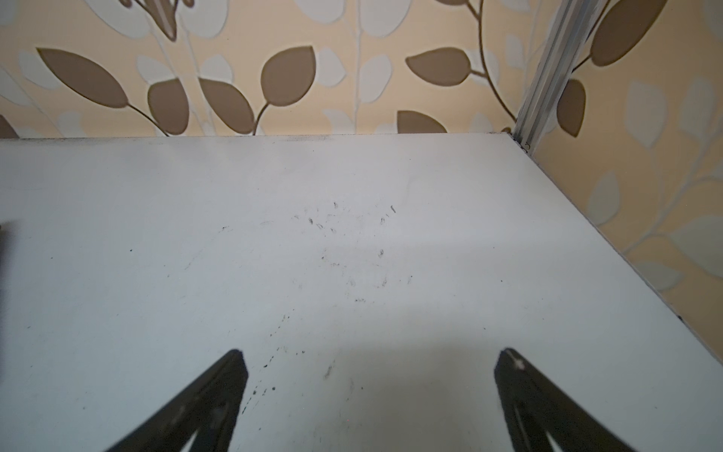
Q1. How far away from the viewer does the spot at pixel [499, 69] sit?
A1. 42.3 centimeters.

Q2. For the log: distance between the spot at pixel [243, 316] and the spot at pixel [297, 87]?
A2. 36.4 centimeters.

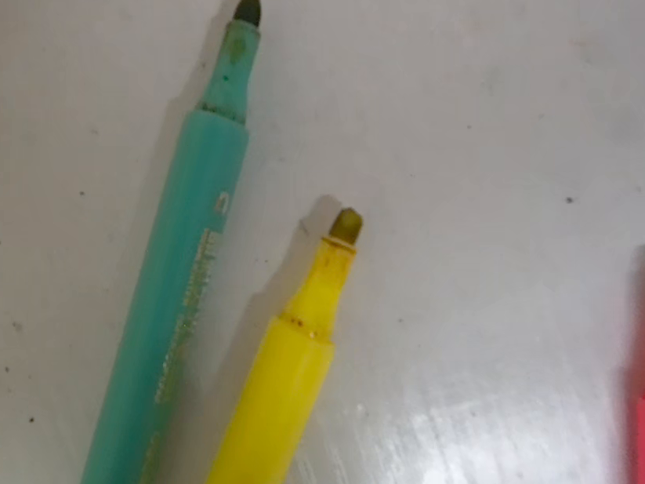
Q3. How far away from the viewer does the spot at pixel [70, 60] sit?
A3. 11.2 centimeters.

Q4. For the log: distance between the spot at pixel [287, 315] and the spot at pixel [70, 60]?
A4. 7.4 centimeters.

